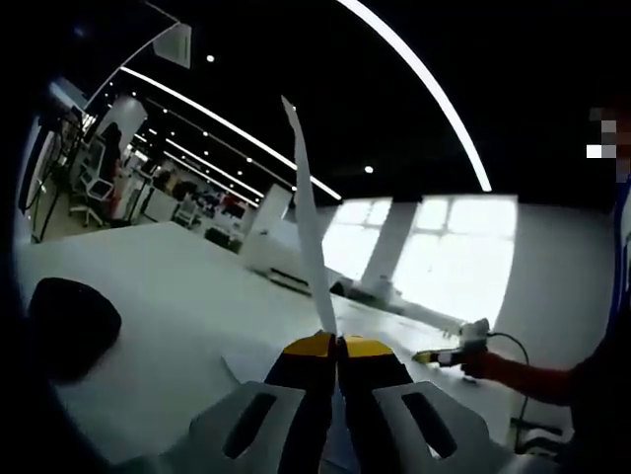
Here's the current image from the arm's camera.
Is the spot at (170,144) nearer to the camera than the spot at (373,273), or the other way round?
The spot at (373,273)
In this picture, how far from the camera is the spot at (187,286)?
About 27 centimetres
Which lies at a shorter distance from the camera: the spot at (361,237) or the spot at (299,325)?
The spot at (299,325)
what depth is the spot at (234,238) at
About 369 centimetres
What's the range from the camera to the spot at (396,271)?
About 313 centimetres
Compute the norm of the vector from the spot at (396,271) to the spot at (373,273).
About 48 centimetres
